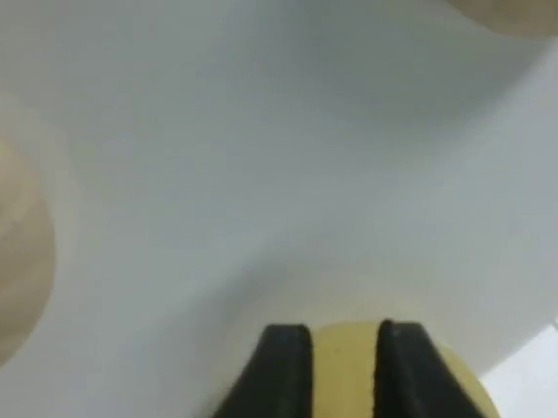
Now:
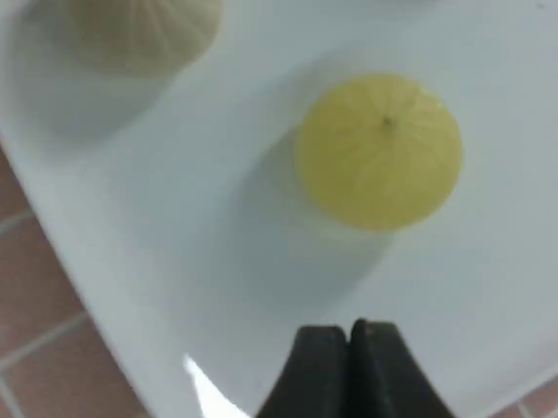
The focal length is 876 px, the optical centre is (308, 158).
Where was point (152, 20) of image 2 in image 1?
out of view
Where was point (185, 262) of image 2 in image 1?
out of view
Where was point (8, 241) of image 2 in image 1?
out of view
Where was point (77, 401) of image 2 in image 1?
out of view
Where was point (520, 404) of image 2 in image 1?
out of view
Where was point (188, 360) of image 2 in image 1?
out of view
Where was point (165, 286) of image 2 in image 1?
out of view
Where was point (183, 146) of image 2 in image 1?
out of view
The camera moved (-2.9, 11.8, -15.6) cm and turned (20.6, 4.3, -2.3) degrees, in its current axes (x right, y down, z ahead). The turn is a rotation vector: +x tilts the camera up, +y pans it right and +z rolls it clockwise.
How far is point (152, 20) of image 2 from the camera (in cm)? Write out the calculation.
In image 1: out of view, so can't triangulate
Depth by eye ≈ 27.0 cm
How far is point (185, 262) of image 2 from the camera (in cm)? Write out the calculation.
In image 1: out of view, so can't triangulate
Depth by eye ≈ 29.0 cm
